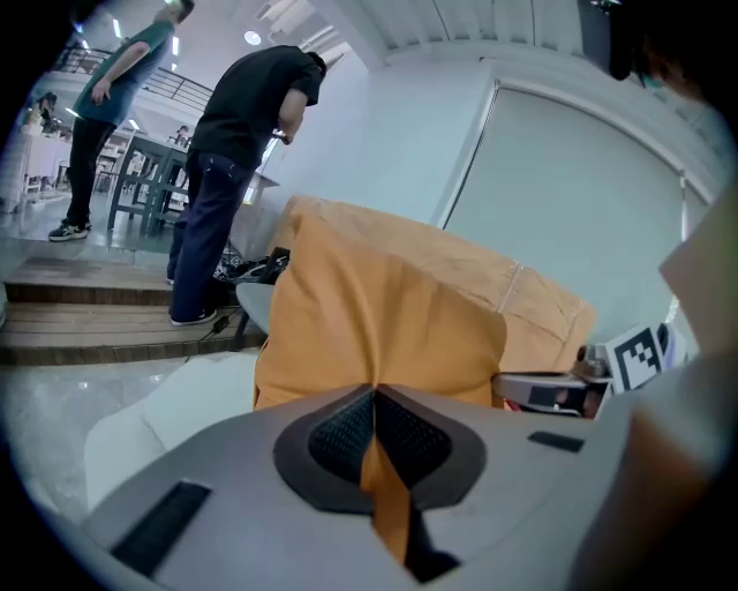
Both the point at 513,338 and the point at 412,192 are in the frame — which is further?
the point at 412,192

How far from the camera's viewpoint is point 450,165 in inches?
29.15

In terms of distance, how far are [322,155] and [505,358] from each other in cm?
186.0

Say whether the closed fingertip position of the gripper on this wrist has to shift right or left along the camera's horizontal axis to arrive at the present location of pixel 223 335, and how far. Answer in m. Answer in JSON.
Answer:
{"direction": "left", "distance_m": 0.796}

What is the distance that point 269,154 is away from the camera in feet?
5.909

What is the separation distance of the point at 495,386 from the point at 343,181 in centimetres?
132.4

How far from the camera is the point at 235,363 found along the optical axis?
0.245m

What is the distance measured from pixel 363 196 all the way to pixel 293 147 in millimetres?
1442

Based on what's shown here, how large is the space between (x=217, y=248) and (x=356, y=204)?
0.803 m

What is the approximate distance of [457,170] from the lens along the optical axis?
2.572 feet

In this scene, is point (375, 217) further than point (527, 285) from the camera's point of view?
Yes

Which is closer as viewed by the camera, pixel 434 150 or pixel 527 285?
pixel 527 285

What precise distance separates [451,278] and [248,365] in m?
0.744

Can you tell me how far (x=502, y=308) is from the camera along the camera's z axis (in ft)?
1.975

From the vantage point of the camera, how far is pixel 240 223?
1562 mm

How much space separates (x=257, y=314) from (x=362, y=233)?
664 mm

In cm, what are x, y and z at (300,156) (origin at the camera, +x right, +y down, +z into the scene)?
(-70.7, -139.3, 139.3)

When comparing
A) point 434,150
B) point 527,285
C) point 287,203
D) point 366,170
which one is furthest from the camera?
point 287,203

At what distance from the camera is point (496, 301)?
2.016ft

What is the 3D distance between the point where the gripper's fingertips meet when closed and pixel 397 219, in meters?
0.859

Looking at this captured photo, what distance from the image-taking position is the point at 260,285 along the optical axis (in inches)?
29.15

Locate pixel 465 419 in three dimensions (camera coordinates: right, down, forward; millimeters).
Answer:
(40, 53, 60)

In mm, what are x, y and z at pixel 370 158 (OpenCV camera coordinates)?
(-3, -909, 979)

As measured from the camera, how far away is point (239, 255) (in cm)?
136.1

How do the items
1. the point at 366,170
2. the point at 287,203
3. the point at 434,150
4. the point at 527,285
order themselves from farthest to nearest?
the point at 287,203
the point at 366,170
the point at 434,150
the point at 527,285

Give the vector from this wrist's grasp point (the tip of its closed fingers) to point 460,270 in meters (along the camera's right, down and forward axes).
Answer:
(0.372, -0.160, 0.579)

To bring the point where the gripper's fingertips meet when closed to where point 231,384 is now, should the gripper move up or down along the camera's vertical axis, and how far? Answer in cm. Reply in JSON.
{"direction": "down", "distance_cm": 9.0}
